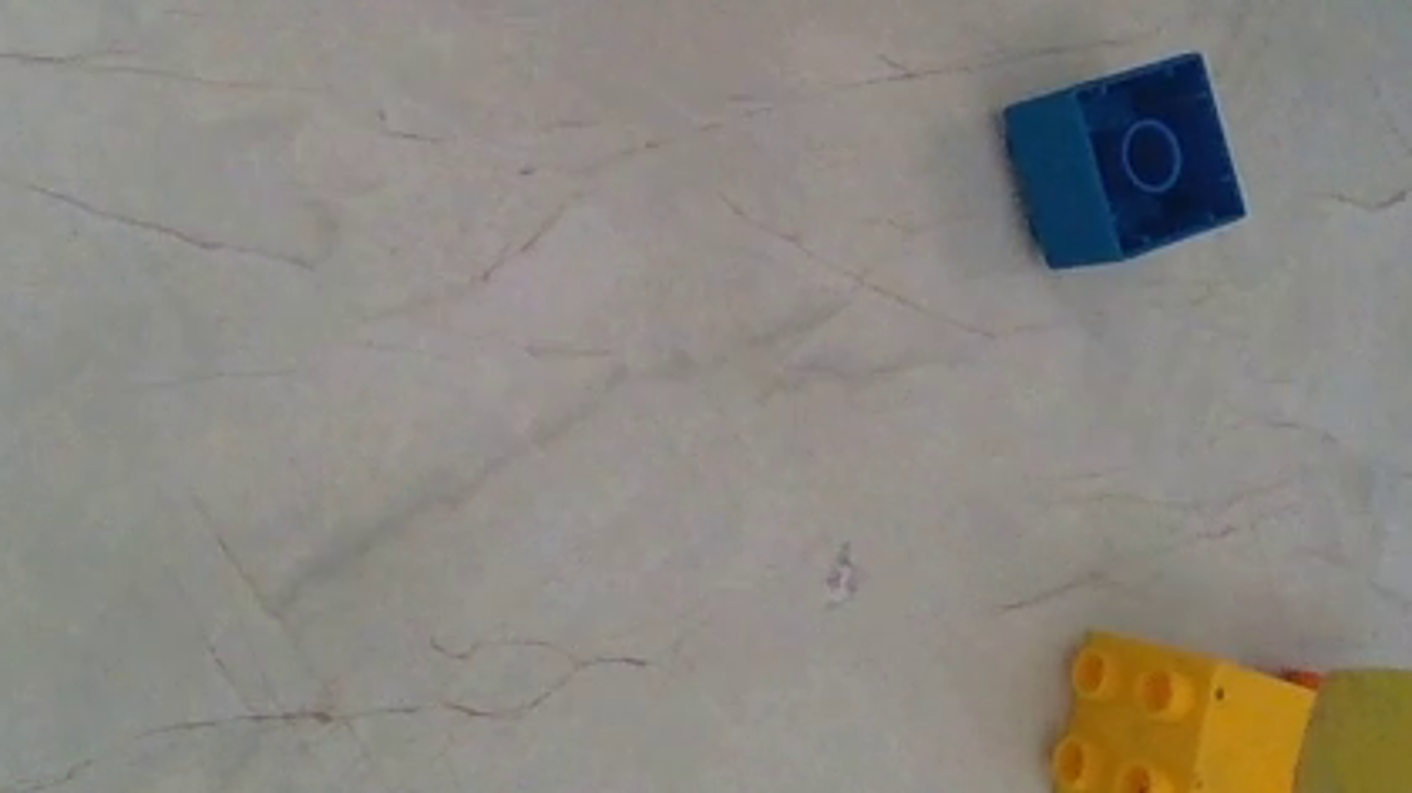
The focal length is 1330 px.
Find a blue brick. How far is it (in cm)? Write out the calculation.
Location: (1121, 159)
Edges: (1022, 195), (1222, 137)
Span in the image = sqrt((1222 - 1022)^2 + (195 - 137)^2) = 208 px
Physical span ≈ 3.7 cm
Depth = focal length * physical span / span in the image = 1330 * 3.7 / 208 = 23.7 cm
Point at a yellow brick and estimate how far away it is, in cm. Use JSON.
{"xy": [1178, 747], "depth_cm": 21.9}
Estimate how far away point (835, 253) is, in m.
0.234
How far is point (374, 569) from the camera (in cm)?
20.0
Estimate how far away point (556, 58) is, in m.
0.219
